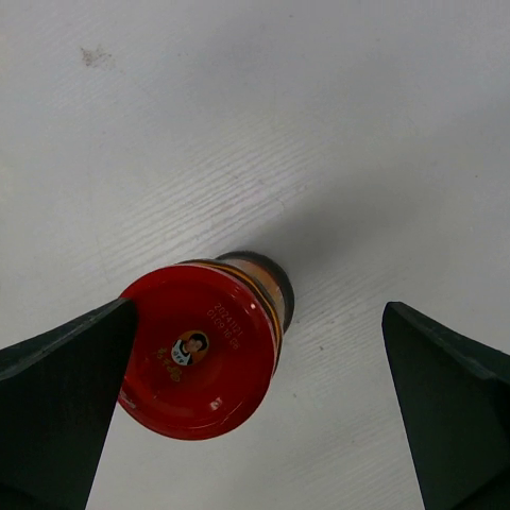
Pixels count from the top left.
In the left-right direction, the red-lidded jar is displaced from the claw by 2.1 cm left.
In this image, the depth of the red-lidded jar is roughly 14.7 cm.
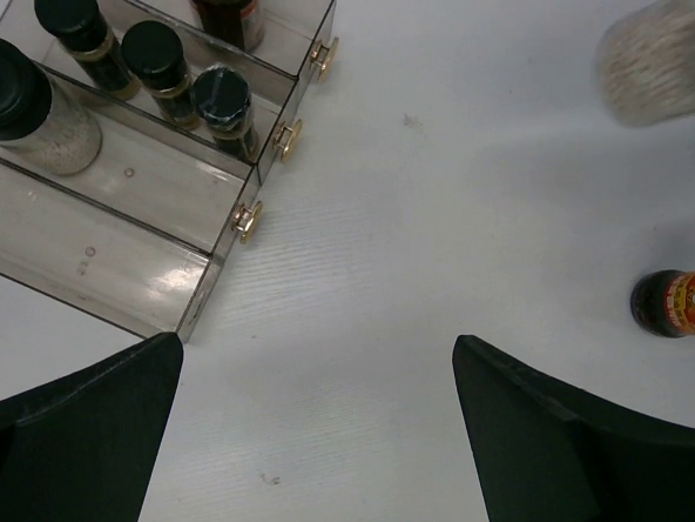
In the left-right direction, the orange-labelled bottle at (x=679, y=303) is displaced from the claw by 30.6 cm right.
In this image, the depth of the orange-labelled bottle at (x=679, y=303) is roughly 39.6 cm.
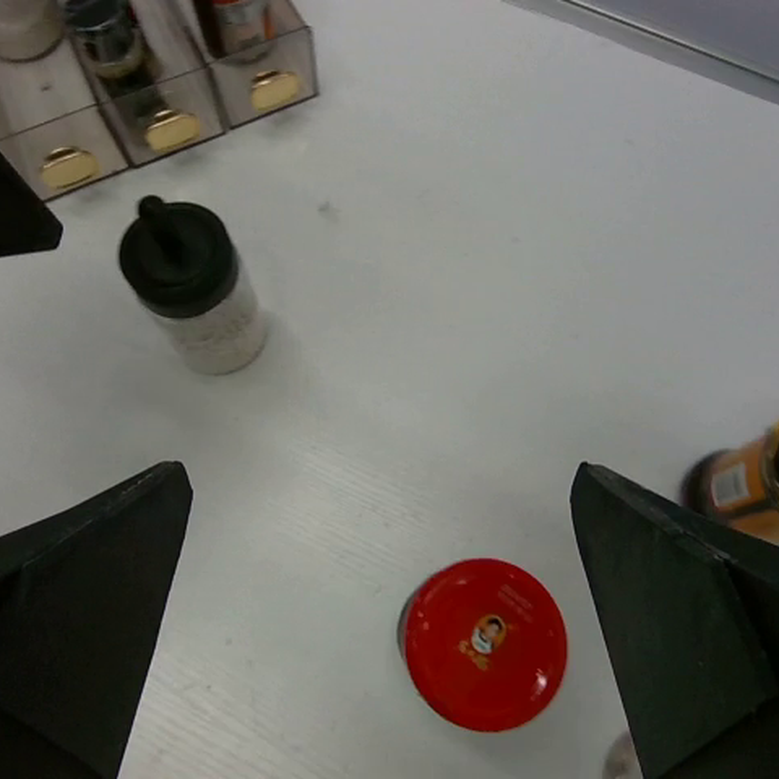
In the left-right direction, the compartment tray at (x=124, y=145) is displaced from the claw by 18.7 cm left.
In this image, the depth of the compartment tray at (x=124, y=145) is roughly 46.6 cm.
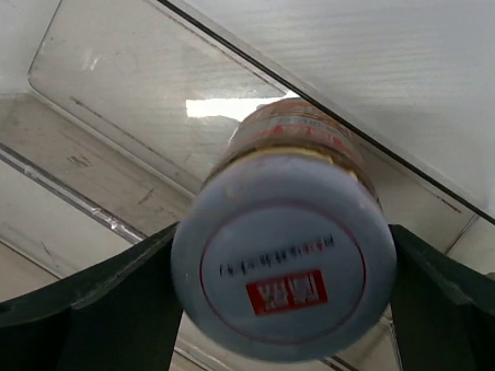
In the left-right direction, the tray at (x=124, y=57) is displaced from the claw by 8.0 cm left.
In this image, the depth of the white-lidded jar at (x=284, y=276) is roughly 10.4 cm.
